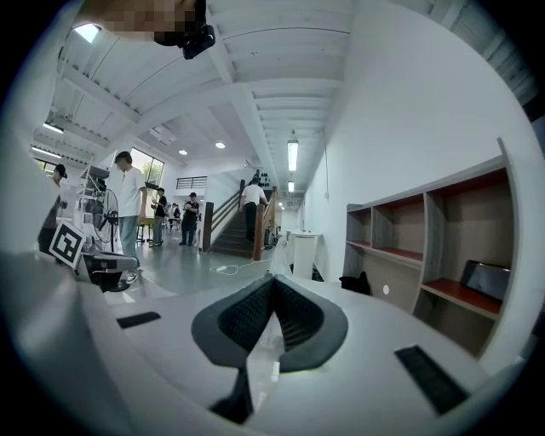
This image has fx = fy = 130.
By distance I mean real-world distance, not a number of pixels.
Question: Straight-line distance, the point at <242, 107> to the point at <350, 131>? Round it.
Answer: ~142 cm

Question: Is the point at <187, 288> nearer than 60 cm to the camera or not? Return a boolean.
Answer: False

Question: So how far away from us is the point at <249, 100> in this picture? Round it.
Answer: ~140 cm

